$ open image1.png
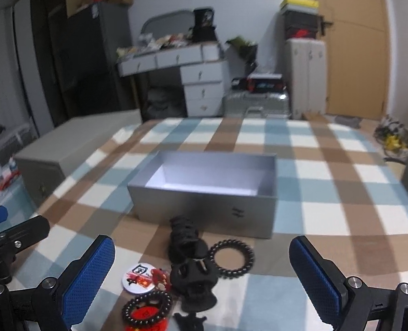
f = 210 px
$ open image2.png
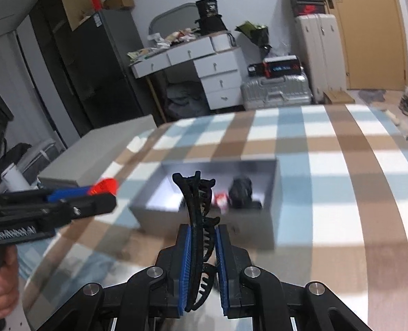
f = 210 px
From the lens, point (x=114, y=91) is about 1.954 meters away.
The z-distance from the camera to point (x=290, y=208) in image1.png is 0.276 meters.
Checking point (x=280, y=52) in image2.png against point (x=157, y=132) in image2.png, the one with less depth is point (x=157, y=132) in image2.png.
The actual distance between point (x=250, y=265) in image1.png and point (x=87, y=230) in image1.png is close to 0.240 meters.
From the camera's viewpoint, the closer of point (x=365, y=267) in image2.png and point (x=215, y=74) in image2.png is point (x=365, y=267) in image2.png.
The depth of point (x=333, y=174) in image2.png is 0.281 meters.
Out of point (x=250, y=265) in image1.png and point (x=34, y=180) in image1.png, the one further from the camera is point (x=34, y=180) in image1.png.
